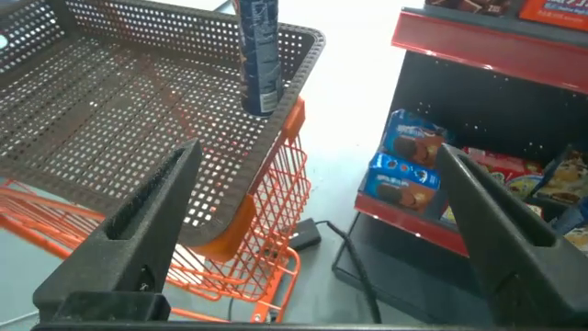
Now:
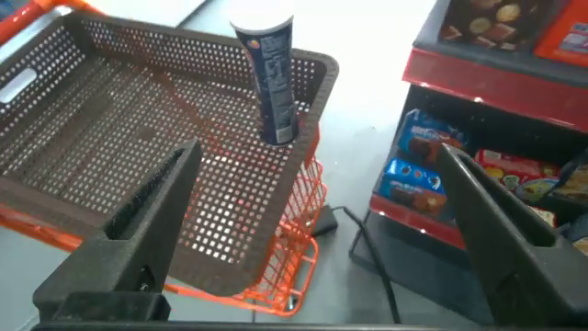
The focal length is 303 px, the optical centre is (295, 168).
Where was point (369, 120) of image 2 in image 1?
[354, 138]
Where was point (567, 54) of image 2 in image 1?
[551, 14]
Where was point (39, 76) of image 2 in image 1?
[10, 45]
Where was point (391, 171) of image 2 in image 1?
[377, 165]
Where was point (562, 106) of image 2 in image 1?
[550, 64]
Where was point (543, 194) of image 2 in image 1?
[528, 193]
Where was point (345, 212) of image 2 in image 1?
[329, 226]
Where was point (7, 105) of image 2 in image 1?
out of view
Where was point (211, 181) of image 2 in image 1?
hidden
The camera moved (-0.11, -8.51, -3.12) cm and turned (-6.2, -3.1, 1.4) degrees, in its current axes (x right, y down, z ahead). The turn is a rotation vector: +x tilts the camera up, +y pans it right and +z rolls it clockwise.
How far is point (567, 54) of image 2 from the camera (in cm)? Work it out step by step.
Match in image 1: (551, 14)
Lens distortion: small
Corrected for the turn = (551, 14) rotated by (6.2, 3.1, -1.4) degrees = (595, -47)
Disparity in y = -47 - 54 = -101 px
Pixels from centre = -47 - 168 = -215 px
Depth = (focal length * move down - pixels from centre * move ahead) / disparity = (303 * (-8.51) - (-215) * (-3.12)) / (-101) = (-2578.53 - 670.8) / (-101) = -3249.33 / (-101) = 32.2 cm
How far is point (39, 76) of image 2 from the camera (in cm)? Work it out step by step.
Match in image 1: (10, 45)
Lens distortion: small
Corrected for the turn = (10, 45) rotated by (6.2, 3.1, -1.4) degrees = (23, 19)
Disparity in y = 19 - 76 = -57 px
Pixels from centre = 19 - 168 = -149 px
Depth = (focal length * move down - pixels from centre * move ahead) / disparity = (303 * (-8.51) - (-149) * (-3.12)) / (-57) = (-2578.53 - 464.88) / (-57) = -3043.41 / (-57) = 53.4 cm
